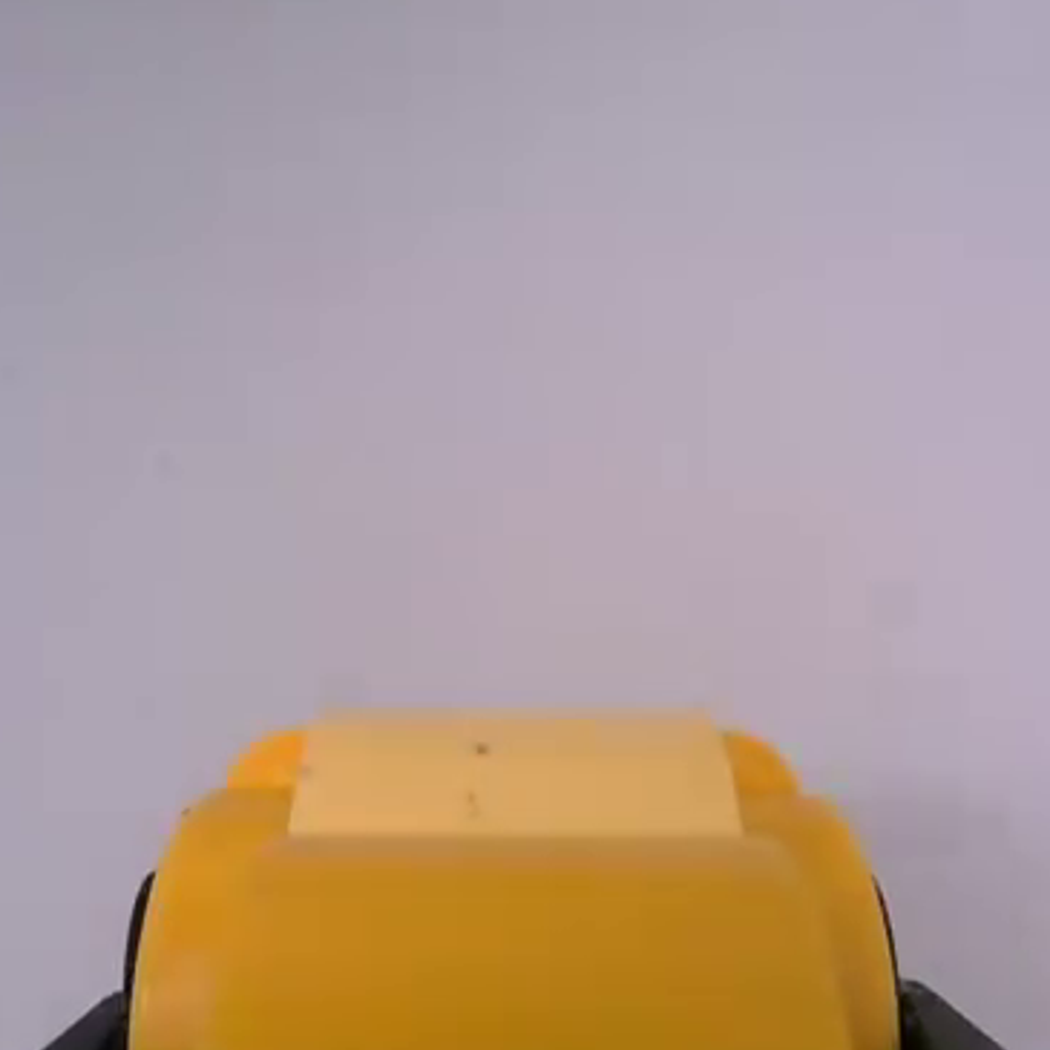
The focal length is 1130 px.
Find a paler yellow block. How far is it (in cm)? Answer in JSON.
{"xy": [513, 999], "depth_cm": 6.5}
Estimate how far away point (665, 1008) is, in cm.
6.5
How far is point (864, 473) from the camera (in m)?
0.14
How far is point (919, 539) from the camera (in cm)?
13.9
